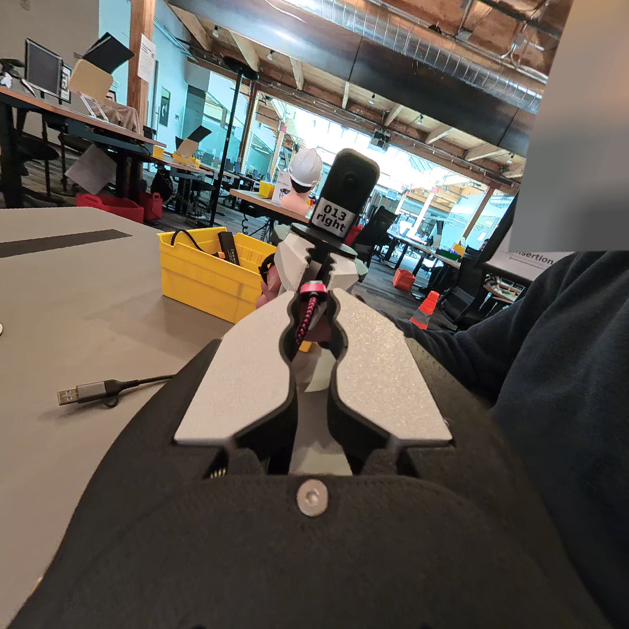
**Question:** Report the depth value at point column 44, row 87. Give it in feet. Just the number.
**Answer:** 7.5

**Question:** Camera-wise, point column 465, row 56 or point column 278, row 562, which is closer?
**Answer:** point column 278, row 562

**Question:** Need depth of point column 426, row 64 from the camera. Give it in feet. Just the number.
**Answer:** 10.8

